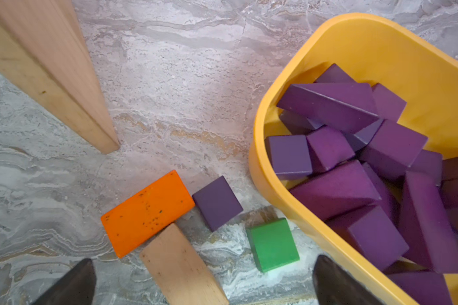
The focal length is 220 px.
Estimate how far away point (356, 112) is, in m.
0.15
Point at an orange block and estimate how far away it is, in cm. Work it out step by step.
Location: (145, 211)
Edges: (134, 195), (158, 232)
Size in pixels = sqrt((158 - 134)**2 + (232 - 195)**2) = 44 px
Real size ~ 2.9 cm
Depth = focal length * real size / size in pixels = 220 * 2.9 / 44 = 14.5 cm
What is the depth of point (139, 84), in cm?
21.6
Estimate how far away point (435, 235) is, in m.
0.15
